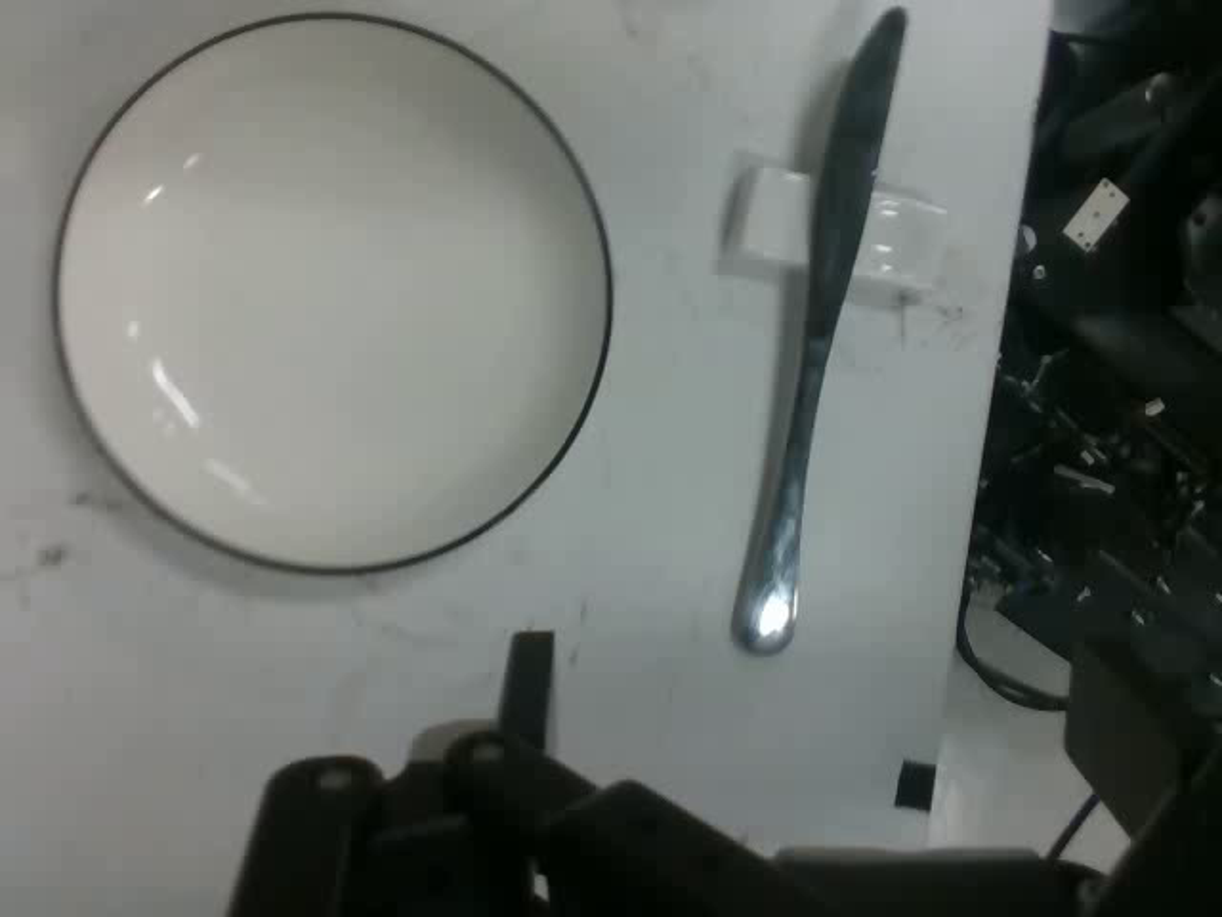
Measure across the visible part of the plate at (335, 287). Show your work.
True size: about 17.9 cm
Edges: (54, 293), (611, 293)
Size in the image = 611 - 54 = 557 px
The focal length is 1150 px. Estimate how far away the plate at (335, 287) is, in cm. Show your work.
Depth = focal length * true size / size in the image = 1150 * 17.9 / 557 = 37.0 cm
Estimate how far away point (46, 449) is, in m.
0.40
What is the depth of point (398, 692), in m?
0.41
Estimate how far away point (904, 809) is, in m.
0.44
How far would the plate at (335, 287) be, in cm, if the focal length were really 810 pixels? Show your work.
Depth = focal length * true size / size in the image = 810 * 17.9 / 557 = 26.0 cm
